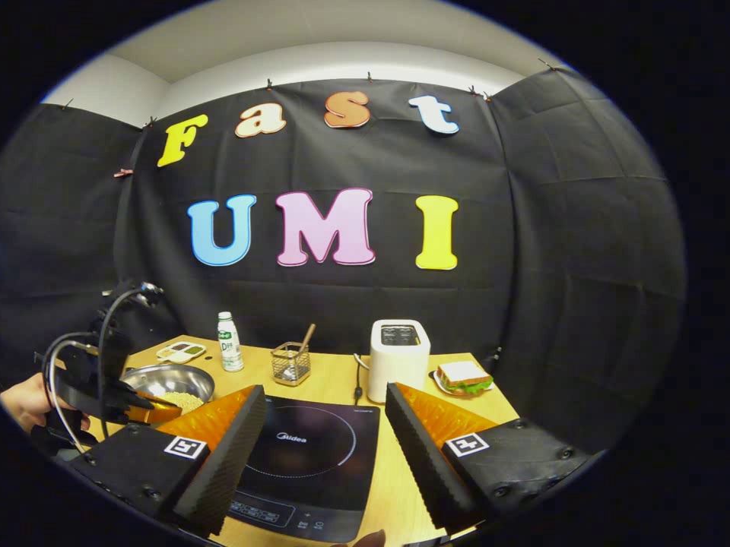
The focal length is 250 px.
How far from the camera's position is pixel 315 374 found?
663 mm

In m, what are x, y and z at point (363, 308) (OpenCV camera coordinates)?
(-0.005, 0.151, 0.942)

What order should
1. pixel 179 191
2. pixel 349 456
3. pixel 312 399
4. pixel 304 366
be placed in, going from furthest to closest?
1. pixel 179 191
2. pixel 304 366
3. pixel 312 399
4. pixel 349 456

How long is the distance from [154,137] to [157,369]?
153.5 centimetres

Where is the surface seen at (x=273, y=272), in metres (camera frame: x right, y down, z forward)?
(-0.361, -0.006, 0.924)

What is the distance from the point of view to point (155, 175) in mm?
861

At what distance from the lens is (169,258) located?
2.904 feet

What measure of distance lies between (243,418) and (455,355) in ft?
2.73

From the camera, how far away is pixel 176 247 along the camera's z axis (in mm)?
888

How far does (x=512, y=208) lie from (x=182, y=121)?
183.0 centimetres

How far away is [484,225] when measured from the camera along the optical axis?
92.7 cm

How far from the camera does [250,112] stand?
877mm

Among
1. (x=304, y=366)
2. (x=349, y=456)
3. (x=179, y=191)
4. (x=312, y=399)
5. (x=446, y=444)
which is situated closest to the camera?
(x=446, y=444)

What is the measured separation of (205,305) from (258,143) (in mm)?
875

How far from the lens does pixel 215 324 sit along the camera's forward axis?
91.2cm

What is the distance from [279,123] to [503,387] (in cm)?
171.6

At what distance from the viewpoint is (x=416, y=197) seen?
36.49 inches

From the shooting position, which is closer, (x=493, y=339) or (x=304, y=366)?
(x=304, y=366)

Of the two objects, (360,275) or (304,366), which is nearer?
(304,366)

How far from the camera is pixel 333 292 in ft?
3.08

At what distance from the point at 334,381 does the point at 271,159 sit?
1004 millimetres

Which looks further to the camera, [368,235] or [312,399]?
[368,235]

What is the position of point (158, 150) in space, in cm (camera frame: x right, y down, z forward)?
(-113.7, -84.3, 85.7)
